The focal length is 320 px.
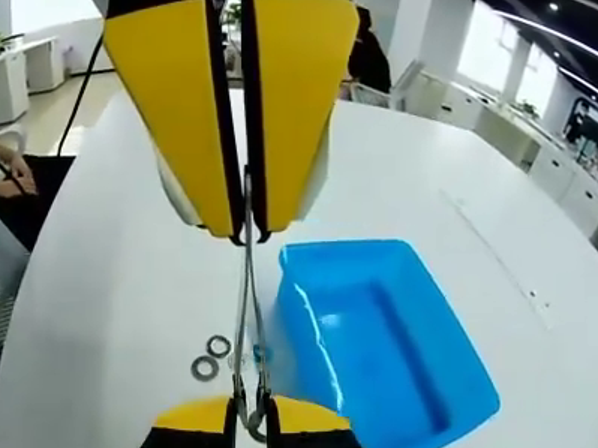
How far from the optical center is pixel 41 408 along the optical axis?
13.0cm

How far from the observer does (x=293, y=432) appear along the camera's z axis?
0.245ft

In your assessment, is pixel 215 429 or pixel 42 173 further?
pixel 42 173

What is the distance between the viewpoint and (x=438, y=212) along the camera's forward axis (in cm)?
45.1

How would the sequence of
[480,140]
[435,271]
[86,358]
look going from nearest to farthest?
1. [86,358]
2. [435,271]
3. [480,140]

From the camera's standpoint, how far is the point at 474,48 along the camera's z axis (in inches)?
146.67

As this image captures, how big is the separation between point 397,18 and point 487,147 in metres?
3.768

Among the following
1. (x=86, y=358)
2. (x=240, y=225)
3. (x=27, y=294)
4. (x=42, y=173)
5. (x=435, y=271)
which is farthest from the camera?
(x=42, y=173)

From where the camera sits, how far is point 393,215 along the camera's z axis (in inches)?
16.09

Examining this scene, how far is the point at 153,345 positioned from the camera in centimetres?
19.7

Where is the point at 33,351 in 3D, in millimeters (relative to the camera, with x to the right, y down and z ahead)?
(-194, 91, 159)

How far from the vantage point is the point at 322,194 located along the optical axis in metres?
0.409

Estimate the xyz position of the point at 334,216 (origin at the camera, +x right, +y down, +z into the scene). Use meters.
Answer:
(0.042, -0.009, 0.372)

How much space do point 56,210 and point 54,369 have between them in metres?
0.201

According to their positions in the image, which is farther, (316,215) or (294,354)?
(316,215)

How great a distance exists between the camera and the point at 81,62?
3.234 m

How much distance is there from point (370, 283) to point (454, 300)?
108mm

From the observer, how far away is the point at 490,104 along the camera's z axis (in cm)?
263.0

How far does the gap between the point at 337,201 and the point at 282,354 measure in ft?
0.752

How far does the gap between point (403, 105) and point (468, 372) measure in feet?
7.671

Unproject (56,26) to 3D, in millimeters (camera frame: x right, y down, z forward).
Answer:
(-3099, -2860, 2721)

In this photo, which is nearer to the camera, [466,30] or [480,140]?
[480,140]

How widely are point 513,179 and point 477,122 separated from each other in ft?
7.708
